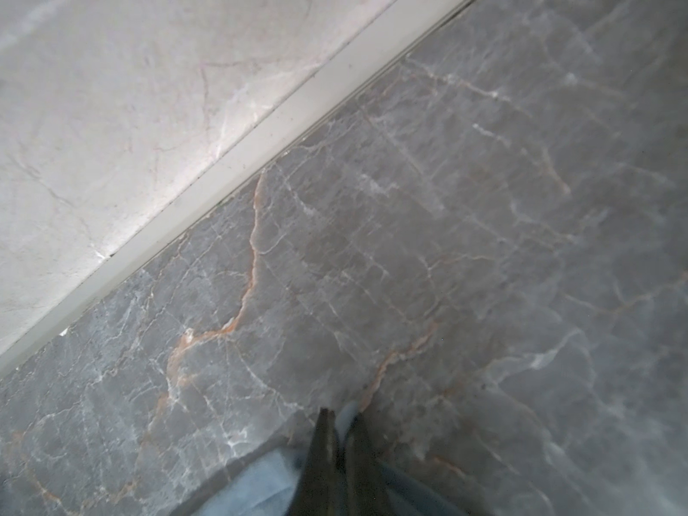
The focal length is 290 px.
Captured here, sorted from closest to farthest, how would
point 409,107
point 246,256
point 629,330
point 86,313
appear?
point 629,330
point 409,107
point 246,256
point 86,313

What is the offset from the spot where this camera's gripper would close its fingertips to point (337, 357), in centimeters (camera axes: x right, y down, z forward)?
(-0.1, -1.7, 0.8)

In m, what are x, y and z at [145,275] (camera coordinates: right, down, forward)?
(-0.101, 0.008, 0.147)

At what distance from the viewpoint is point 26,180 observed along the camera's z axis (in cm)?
12.1

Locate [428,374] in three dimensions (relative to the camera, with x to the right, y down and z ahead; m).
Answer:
(0.026, 0.034, 0.089)

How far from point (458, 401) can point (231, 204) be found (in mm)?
111

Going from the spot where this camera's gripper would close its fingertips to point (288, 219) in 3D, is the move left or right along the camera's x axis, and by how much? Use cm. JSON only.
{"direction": "left", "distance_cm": 2.1}

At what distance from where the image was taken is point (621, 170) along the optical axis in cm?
7.3

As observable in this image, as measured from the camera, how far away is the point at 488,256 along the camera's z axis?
84 mm

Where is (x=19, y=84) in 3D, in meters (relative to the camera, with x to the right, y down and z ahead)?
(-0.103, -0.052, 0.091)

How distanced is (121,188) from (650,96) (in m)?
0.203

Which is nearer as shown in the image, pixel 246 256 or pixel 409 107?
pixel 409 107

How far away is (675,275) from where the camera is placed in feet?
0.224

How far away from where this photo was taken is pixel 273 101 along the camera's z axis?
0.437ft

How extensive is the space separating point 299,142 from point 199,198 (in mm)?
68

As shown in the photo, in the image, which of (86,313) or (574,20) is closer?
(574,20)

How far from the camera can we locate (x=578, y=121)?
7.7 cm

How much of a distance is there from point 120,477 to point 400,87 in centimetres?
21.4

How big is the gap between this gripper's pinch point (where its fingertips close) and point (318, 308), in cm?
3.6

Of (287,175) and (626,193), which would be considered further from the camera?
(287,175)

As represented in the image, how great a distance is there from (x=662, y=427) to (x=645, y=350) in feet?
0.054

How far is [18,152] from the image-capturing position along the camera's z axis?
11.0cm

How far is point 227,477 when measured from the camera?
4.71 inches

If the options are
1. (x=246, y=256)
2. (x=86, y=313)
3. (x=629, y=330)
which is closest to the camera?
(x=629, y=330)

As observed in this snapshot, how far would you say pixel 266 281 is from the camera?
11.6cm

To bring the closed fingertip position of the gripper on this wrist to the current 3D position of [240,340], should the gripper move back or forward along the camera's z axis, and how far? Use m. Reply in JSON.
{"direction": "forward", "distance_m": 0.026}
